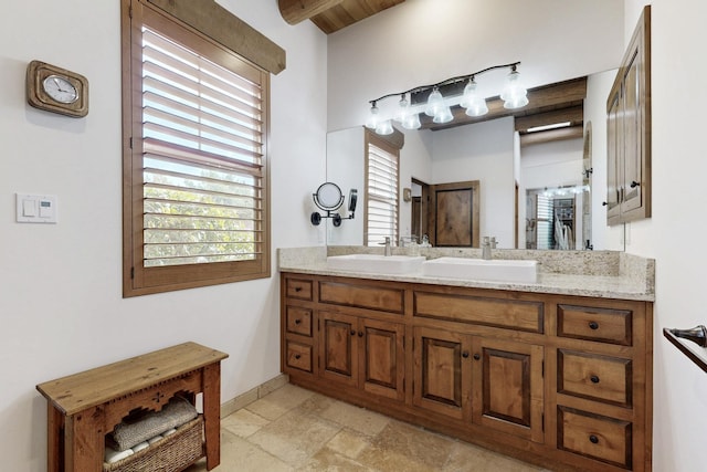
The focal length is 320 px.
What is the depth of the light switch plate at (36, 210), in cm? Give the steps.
Edge pixels: (15, 208), (56, 208)
Actual size ≈ 16.9 cm
Apparent size = 56 - 15 = 41 px
Distance = focal length · actual size / apparent size = 320 · 16.9 / 41 = 131.9 cm
